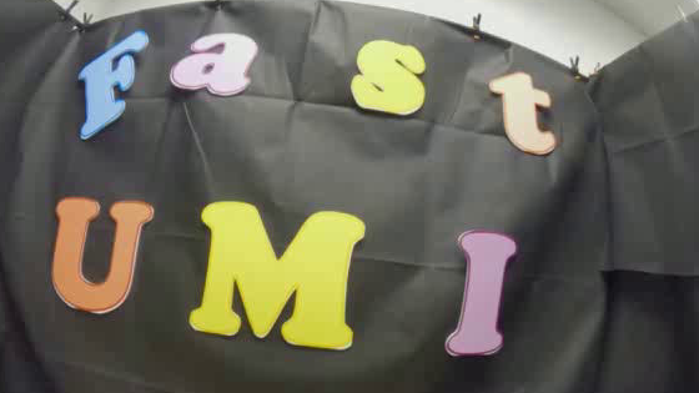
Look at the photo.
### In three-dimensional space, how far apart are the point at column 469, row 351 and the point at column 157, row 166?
Around 874 mm

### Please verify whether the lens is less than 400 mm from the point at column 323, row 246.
No

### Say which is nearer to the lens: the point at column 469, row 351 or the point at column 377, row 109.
The point at column 469, row 351

